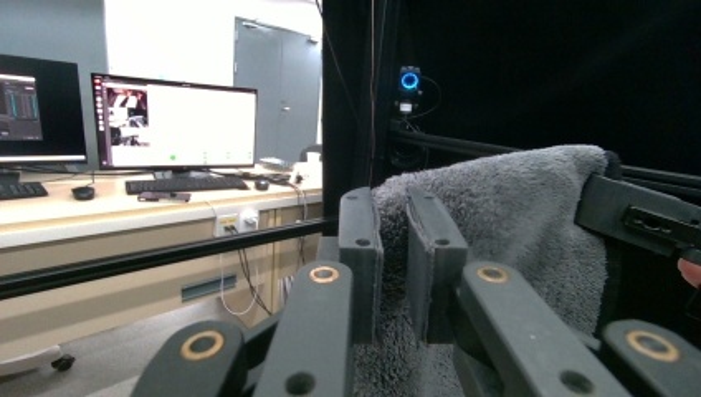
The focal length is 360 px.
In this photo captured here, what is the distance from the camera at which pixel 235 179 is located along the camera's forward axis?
1.569 meters

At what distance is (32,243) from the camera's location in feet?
3.183

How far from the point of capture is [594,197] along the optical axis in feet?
0.526

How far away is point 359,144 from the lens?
4.231 ft

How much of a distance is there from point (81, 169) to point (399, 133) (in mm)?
1228

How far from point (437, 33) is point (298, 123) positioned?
421.4cm

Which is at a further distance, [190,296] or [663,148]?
[190,296]

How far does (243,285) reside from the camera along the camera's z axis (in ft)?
4.860

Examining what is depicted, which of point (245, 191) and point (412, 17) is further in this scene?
point (245, 191)

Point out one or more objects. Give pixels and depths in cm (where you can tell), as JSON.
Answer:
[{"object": "blue ring", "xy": [409, 80]}, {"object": "towel", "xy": [511, 224], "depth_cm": 15.0}]

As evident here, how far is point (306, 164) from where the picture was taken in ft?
6.661

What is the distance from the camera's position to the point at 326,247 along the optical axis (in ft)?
0.305

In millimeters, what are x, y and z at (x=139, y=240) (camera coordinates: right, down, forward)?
(-682, 135, 1151)

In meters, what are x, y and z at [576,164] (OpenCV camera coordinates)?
(0.103, -0.016, 0.164)

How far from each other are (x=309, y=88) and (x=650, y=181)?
15.944ft

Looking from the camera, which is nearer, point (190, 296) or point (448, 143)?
point (448, 143)

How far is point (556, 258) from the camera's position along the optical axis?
0.164 metres

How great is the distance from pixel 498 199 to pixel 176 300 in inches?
56.31
